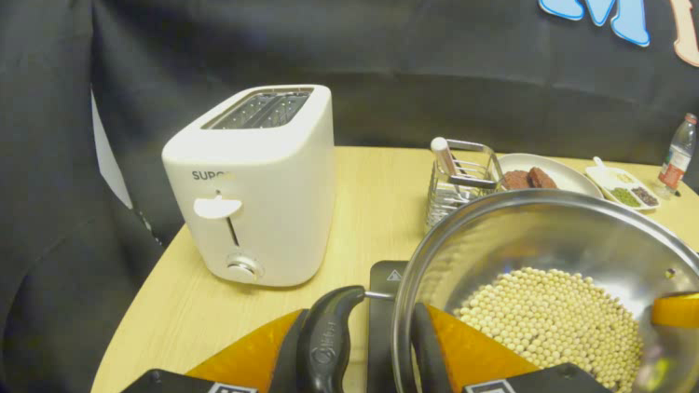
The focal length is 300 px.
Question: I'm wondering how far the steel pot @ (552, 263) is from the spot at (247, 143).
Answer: 29.0cm.

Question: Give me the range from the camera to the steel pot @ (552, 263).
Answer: 22.2cm.

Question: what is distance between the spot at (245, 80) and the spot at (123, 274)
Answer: 56.9cm.

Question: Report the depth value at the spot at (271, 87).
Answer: 38.1cm.

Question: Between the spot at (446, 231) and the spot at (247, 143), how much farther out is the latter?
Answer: 2.9cm.

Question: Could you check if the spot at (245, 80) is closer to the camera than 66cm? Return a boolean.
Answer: True

